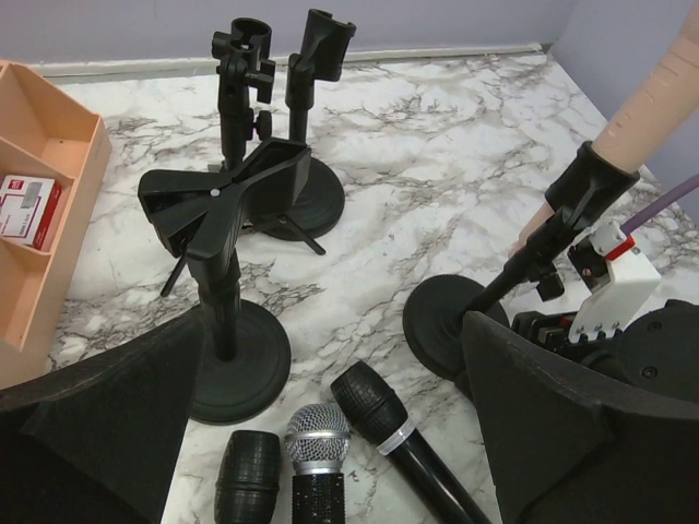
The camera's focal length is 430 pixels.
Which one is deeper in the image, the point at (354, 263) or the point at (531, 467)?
point at (354, 263)
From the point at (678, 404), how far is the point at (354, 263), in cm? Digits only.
38.1
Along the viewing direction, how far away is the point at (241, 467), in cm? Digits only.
29.7
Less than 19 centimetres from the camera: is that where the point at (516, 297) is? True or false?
false
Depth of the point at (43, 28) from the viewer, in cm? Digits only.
46.9
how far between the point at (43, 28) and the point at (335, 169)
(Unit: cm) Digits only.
35.7
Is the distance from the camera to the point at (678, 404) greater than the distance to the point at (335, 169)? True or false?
false
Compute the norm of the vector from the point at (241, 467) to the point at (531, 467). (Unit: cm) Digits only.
25.3
